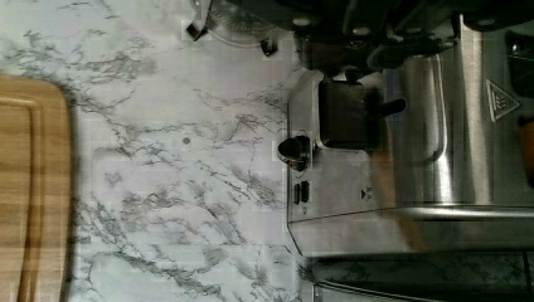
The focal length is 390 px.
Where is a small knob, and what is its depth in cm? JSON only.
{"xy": [294, 147], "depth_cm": 29.9}
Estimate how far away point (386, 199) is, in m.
0.203
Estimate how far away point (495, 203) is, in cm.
18.8
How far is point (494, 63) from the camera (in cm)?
20.0
